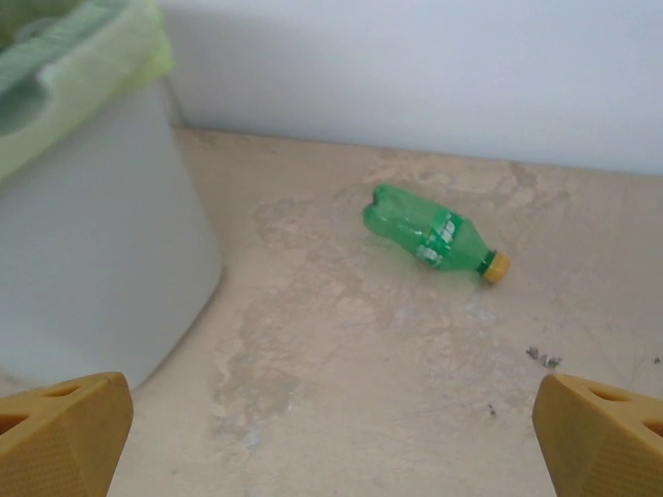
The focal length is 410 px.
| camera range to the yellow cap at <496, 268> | 41.7 cm |
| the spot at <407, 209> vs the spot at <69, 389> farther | the spot at <407, 209> |
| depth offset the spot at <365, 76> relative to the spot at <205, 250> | 12.0 cm |
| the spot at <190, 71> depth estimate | 58.4 cm |
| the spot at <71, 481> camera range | 7.5 cm |
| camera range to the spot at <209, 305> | 44.8 cm |
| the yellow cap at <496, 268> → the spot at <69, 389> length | 40.3 cm |
